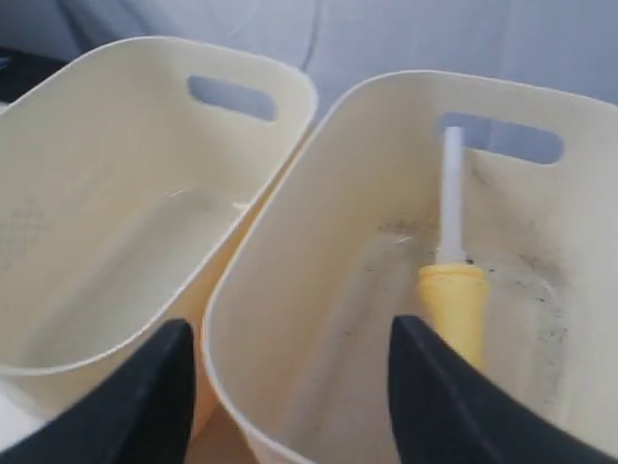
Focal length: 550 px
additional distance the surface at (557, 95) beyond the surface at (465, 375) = 0.216 m.
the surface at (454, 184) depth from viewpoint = 0.333 m.
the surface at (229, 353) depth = 0.237 m.
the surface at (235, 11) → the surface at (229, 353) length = 0.428 m.
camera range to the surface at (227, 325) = 0.235 m.
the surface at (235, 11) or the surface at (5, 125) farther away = The surface at (235, 11).
